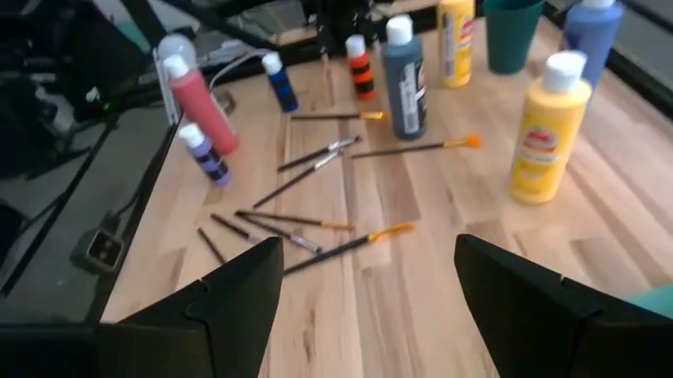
(1) Moving the white cap at (564, 66) so it sits at the small purple bottle: farther from the camera, or closer to the camera?
Solution: Farther
(2) Which way must the small purple bottle move to reach the white cap at (564, 66), left or right?
Solution: Right
(3) In the image, is the small purple bottle up or down from the white cap at (564, 66)?
Solution: Down
